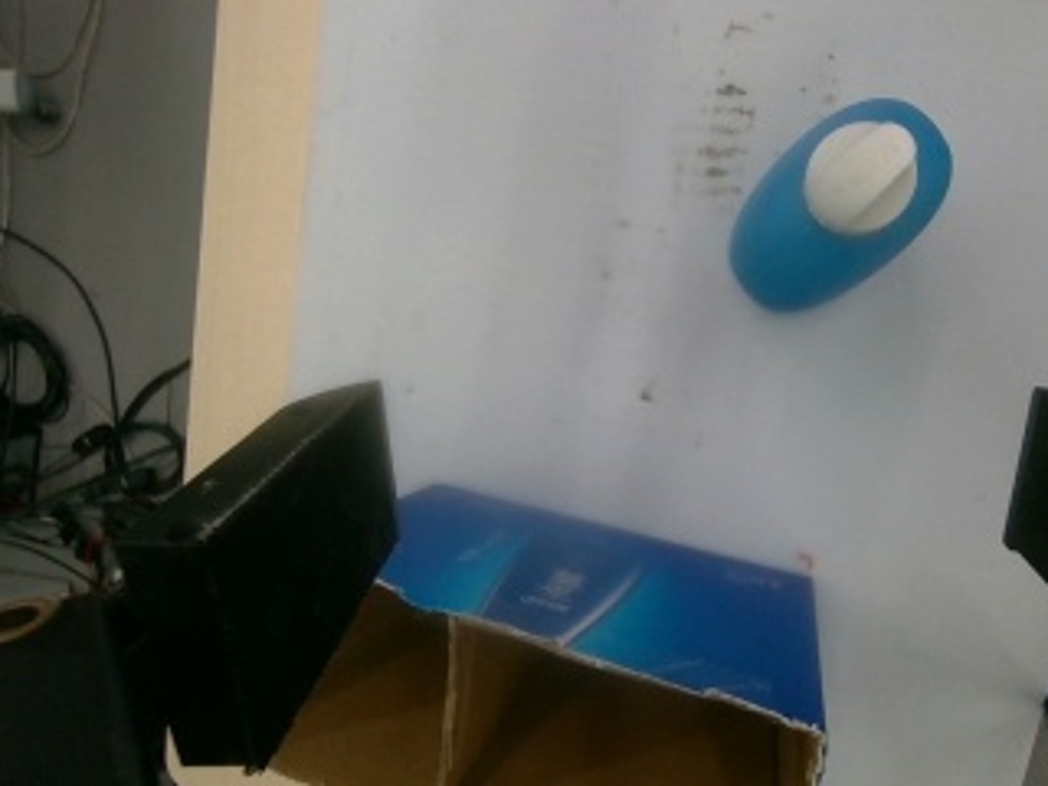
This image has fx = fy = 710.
Q1. Is the white cap more than 2 cm in width?
A) No B) Yes
A1. B) Yes

Q2. I'd like the distance from the camera to the white cap.
A) 20.7 cm B) 44.3 cm C) 95.0 cm
A2. A) 20.7 cm

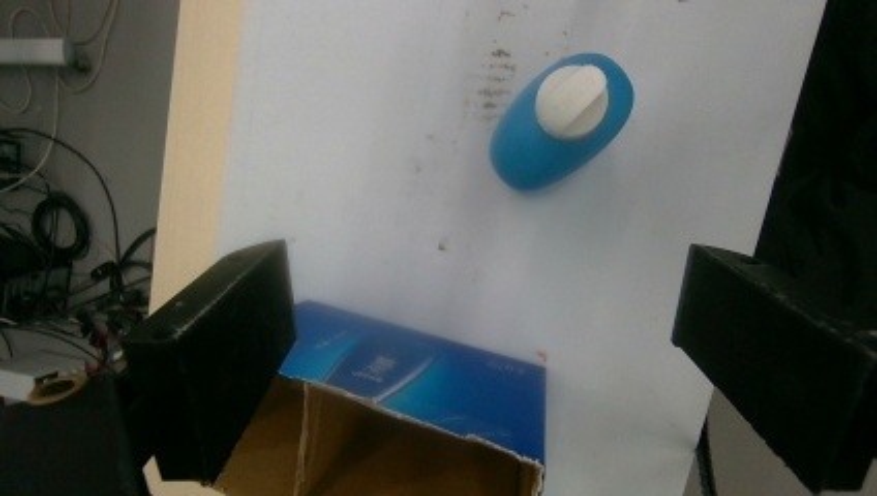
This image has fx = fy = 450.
Q3. I'd like the distance from the camera to the box located at column 400, row 414.
A) 2.6 cm B) 12.4 cm C) 5.7 cm D) 27.1 cm
A3. D) 27.1 cm

